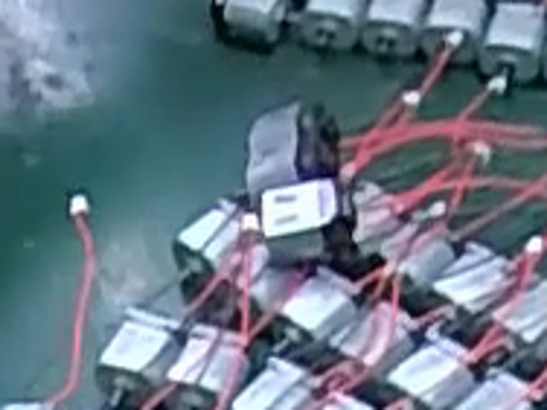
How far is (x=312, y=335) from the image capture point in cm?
46.3

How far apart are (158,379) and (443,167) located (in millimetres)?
100

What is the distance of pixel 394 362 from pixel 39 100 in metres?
0.177

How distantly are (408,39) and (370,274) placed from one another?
0.373ft

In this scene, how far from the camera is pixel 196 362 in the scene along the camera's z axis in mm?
452

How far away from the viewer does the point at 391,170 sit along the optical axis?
19.53 inches

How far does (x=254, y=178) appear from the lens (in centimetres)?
48.7

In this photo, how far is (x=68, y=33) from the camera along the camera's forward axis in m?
0.609

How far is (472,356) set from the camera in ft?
1.467

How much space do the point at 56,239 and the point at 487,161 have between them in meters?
0.127

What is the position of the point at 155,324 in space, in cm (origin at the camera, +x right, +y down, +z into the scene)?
(-3.1, 3.1, 47.0)

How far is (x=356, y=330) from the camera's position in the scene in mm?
462

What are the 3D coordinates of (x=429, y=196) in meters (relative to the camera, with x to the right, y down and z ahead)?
(0.042, -0.002, 0.485)

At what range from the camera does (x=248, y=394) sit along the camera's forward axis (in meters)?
0.446

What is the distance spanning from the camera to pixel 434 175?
19.26 inches

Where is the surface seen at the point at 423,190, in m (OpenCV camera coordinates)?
(0.041, -0.004, 0.488)

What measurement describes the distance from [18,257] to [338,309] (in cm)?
10.4
